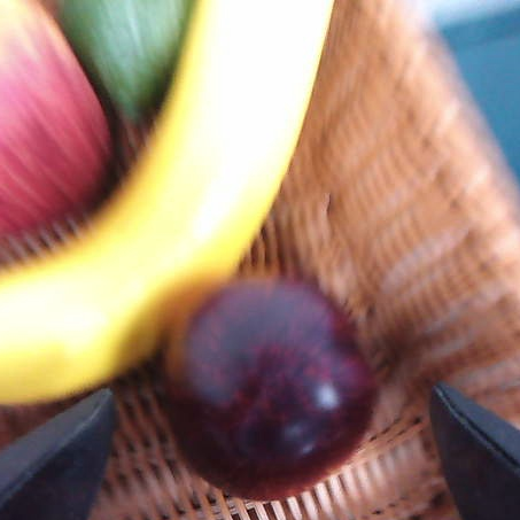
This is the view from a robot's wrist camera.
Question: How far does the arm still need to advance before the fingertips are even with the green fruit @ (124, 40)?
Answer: 7.5 cm

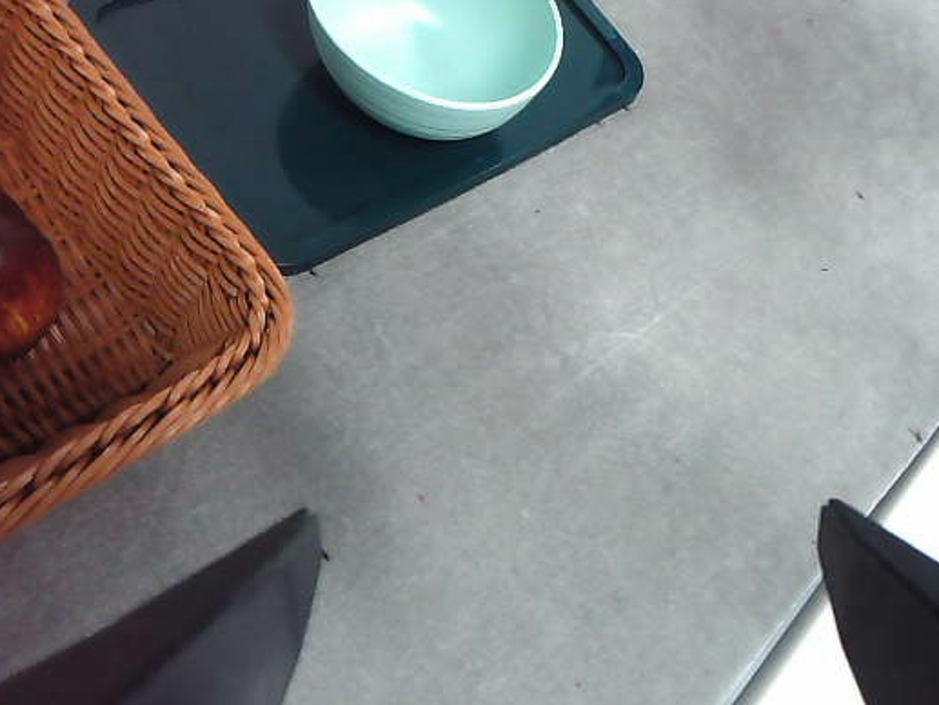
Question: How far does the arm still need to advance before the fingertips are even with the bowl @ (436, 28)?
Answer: 36.7 cm

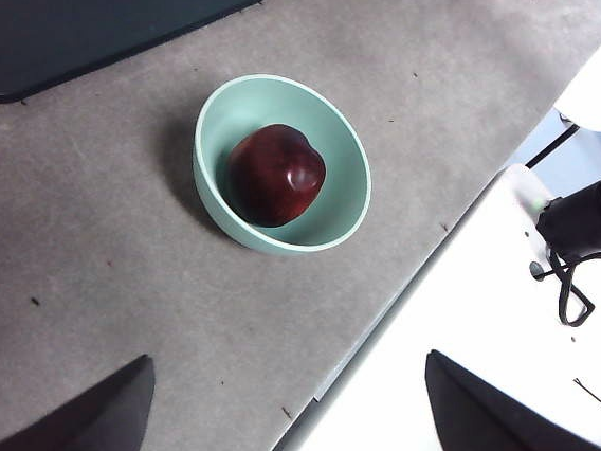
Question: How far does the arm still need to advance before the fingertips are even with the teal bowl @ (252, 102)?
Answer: 23.2 cm

